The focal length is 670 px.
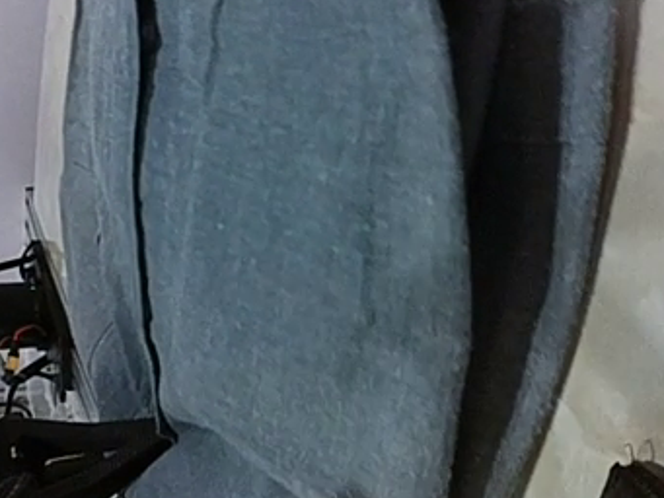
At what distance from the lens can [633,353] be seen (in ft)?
0.328

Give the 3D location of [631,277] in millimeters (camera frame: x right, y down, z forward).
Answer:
(48, 5, 100)

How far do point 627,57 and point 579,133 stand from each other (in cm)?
1.5

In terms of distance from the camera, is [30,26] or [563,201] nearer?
[563,201]

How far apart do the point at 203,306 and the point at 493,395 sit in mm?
72

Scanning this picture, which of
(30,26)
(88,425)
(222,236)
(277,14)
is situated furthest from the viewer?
(30,26)

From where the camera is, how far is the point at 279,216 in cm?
12.9

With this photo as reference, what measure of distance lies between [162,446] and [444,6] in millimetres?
193

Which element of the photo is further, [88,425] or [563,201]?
[88,425]

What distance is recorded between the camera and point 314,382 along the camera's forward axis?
5.13 inches

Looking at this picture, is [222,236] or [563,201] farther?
[222,236]

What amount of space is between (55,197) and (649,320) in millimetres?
548

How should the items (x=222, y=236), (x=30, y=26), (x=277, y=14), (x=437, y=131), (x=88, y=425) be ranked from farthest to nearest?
(x=30, y=26) > (x=88, y=425) > (x=222, y=236) > (x=277, y=14) > (x=437, y=131)

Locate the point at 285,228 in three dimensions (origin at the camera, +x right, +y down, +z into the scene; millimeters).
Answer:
(-9, -4, 128)

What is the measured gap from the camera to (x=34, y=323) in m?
0.552

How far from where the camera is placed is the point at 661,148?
9.4 centimetres

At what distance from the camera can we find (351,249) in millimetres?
115

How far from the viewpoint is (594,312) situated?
10.6 cm

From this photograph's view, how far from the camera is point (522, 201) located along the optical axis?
11.0 centimetres

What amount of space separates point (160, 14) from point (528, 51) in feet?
0.330

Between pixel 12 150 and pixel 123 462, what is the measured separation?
59.7 centimetres

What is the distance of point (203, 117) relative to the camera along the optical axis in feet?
0.478

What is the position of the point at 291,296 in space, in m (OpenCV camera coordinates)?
(-0.008, 0.009, 0.131)
